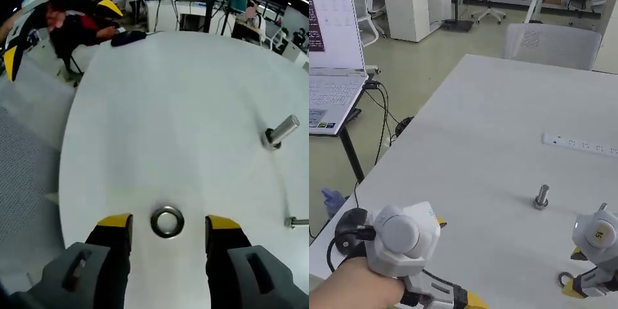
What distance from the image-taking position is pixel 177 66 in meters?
0.218

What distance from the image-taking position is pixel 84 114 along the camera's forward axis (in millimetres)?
189

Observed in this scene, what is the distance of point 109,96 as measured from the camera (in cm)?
19.8

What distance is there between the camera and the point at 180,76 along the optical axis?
0.673 feet

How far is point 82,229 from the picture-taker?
5.01 inches

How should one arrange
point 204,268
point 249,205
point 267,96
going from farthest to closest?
point 267,96 → point 249,205 → point 204,268

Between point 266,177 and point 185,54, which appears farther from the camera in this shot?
point 185,54

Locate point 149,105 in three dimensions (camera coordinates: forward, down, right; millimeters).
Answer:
(183, -69, -7)

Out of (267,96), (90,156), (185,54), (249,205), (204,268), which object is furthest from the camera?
(185,54)

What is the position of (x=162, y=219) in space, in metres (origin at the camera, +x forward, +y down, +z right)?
(0.128, 0.066, 0.007)

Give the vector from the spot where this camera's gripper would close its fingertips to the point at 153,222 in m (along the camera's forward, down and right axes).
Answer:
(0.003, 0.004, -0.014)

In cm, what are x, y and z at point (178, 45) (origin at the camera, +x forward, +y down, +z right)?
(25.9, -27.2, 5.5)

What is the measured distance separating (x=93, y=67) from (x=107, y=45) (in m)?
0.131

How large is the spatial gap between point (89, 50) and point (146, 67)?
0.860 ft

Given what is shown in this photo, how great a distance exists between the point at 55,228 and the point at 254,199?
26.1 centimetres

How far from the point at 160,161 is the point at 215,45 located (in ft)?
1.243

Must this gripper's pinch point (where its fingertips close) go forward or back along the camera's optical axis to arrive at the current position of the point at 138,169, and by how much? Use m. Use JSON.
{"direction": "forward", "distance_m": 0.026}

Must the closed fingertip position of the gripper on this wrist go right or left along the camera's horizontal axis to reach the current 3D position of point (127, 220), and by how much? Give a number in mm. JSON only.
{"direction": "left", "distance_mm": 32}

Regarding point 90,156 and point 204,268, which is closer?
point 204,268

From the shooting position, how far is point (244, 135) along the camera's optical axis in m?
0.156

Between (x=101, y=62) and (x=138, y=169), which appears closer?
(x=138, y=169)

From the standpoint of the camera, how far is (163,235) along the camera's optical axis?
0.396 ft

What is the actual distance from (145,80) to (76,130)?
0.137 meters

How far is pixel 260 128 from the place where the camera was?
0.159m

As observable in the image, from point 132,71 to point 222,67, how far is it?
183mm

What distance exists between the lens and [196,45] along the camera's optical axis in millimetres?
260

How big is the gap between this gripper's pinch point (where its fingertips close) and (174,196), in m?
0.026
